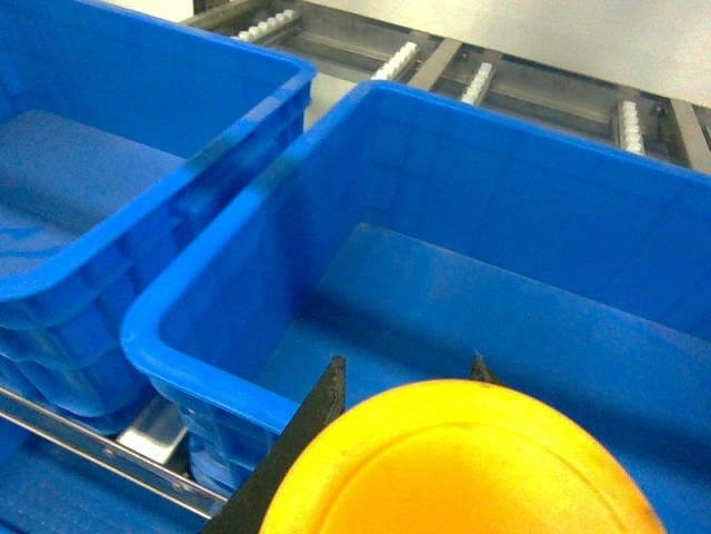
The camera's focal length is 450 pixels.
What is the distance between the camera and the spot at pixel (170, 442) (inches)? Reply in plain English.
It's 12 in away.
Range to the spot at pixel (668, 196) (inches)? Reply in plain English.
14 in from the camera.
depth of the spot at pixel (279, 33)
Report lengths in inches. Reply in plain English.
It's about 37 in away.
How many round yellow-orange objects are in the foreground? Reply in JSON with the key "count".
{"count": 1}
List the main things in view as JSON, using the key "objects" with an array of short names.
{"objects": ["blue plastic bins", "round yellow-orange object", "black gripper fingers", "metal rack", "white bumpy strips"]}
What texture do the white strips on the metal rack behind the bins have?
They have a row of small raised bumps along their length.
